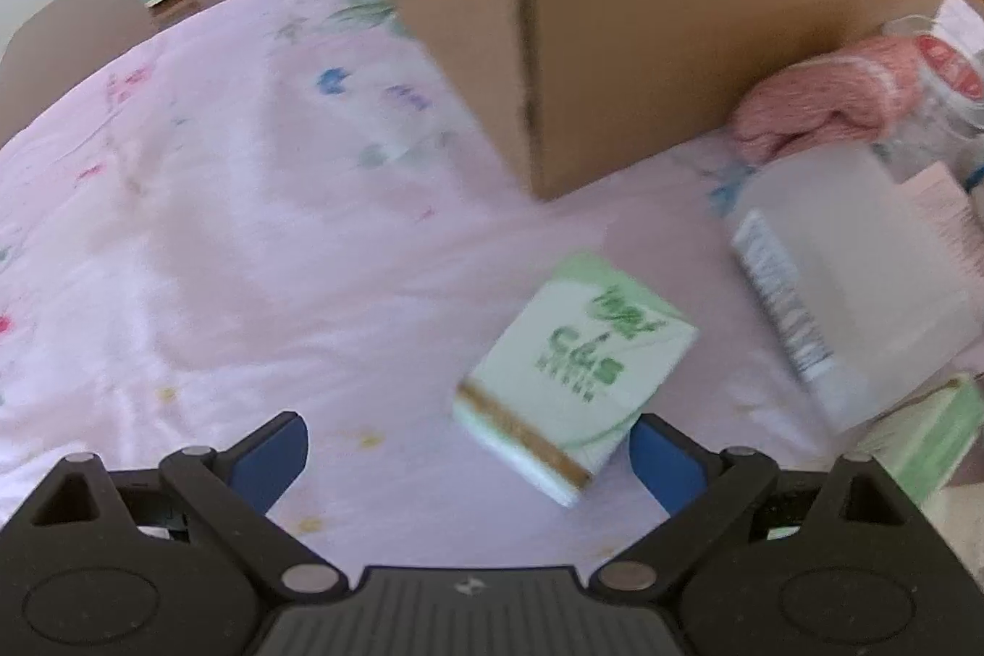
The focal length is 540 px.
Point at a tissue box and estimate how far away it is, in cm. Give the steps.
Position in the image: (561, 387)
Opposite edges: (504, 459), (641, 284)
Apparent size = sqrt((641 - 504)**2 + (459 - 284)**2) = 222 px
Actual size ~ 6.4 cm
Depth = focal length * actual size / apparent size = 540 * 6.4 / 222 = 15.6 cm
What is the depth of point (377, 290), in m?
0.19
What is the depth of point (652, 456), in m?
0.12
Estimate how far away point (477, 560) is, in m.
0.14
